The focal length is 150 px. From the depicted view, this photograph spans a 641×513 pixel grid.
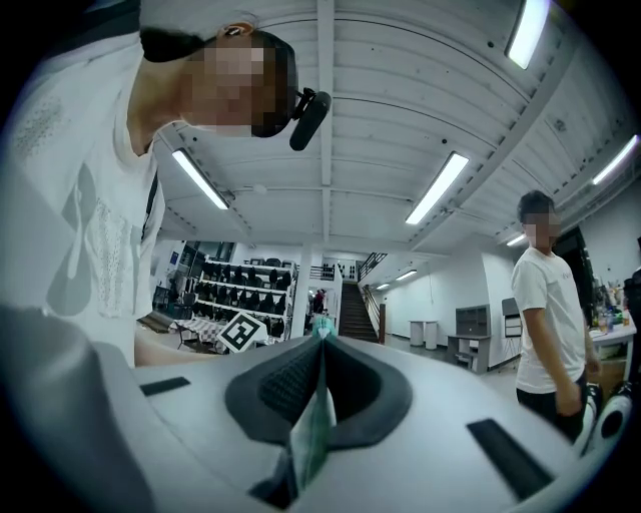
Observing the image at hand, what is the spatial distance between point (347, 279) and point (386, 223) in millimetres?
3544

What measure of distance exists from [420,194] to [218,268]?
3998mm

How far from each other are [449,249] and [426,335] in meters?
2.407

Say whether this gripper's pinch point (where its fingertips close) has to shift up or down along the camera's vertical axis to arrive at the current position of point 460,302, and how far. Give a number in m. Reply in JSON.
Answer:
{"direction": "down", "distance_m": 0.915}

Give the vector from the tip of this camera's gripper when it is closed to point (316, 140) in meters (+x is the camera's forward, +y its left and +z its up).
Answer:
(1.369, 0.064, 1.441)

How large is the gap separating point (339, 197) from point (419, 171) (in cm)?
125.8

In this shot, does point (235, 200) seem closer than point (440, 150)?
No

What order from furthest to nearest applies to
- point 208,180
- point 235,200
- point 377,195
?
point 235,200 → point 377,195 → point 208,180

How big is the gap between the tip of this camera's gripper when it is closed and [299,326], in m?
3.190

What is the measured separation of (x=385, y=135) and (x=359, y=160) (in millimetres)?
444

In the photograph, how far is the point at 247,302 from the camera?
2592mm

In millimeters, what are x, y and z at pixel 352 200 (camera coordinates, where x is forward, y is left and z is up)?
(2394, -481, 1002)

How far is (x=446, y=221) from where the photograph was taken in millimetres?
2191

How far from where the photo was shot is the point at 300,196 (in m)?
2.424

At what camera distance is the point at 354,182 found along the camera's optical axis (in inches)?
80.04

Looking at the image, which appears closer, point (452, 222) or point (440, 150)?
point (440, 150)

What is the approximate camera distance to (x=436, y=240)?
3.113 meters

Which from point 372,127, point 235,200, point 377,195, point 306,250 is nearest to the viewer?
point 372,127

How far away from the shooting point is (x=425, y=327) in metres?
3.897

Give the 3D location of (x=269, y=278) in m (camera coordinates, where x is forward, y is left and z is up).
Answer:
(2.752, 1.003, -0.320)

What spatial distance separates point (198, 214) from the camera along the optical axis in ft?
9.816

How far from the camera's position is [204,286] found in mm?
2648

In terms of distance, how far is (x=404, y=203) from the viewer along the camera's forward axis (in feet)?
7.439

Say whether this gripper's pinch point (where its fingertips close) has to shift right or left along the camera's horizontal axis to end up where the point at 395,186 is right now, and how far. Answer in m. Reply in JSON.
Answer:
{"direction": "right", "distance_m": 1.066}

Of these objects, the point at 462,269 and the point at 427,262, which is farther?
the point at 427,262

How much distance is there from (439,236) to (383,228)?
1373 millimetres

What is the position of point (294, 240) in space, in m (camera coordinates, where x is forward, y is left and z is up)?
(3.540, 0.670, 0.478)
